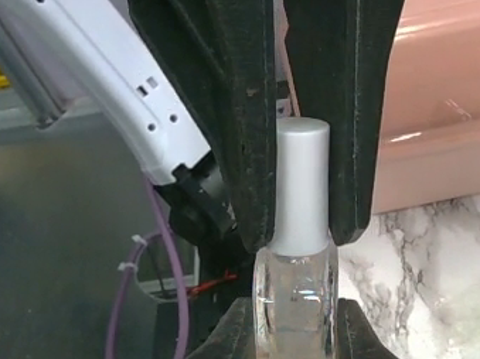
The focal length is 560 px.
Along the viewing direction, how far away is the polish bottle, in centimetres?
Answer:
13.1 centimetres.
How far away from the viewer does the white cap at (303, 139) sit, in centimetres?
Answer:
Close to 12.1 centimetres.
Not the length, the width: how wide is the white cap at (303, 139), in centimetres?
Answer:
1.2 centimetres or so.
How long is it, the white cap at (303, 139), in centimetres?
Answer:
close to 3.2 centimetres
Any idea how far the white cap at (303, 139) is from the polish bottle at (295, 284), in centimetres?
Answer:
I get 3.4 centimetres.
